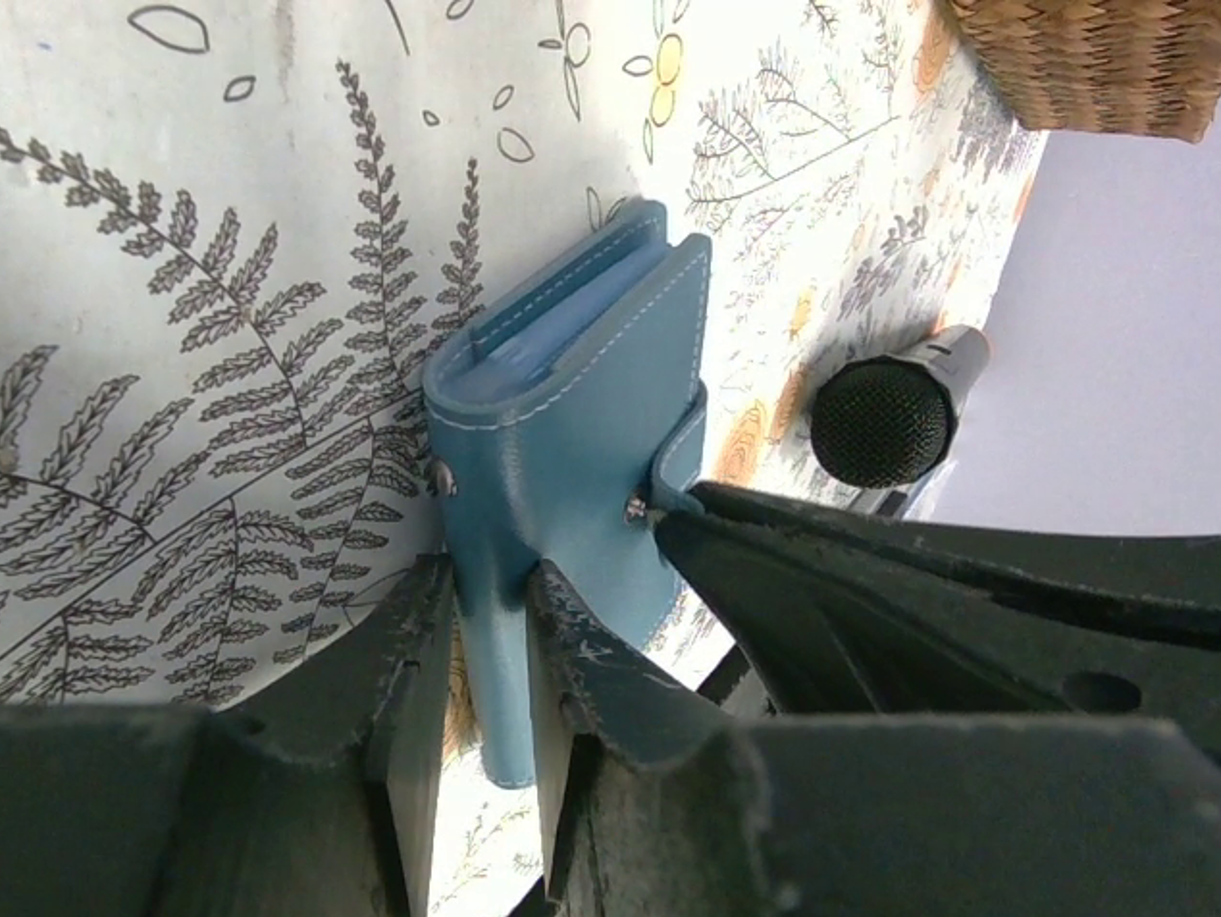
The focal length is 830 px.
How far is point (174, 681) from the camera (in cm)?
11.2
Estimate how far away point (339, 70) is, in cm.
9.9
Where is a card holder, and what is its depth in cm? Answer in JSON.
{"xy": [561, 386], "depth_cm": 12.7}
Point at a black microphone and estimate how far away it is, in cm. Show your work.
Location: (884, 409)
Endpoints: (885, 355), (928, 470)
Size in pixels = sqrt((928 - 885)^2 + (470 - 355)^2) = 123 px
Real size: about 4.4 cm
Distance from the camera = focal length * real size / size in pixels = 830 * 4.4 / 123 = 29.7 cm
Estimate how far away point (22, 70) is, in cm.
7.3
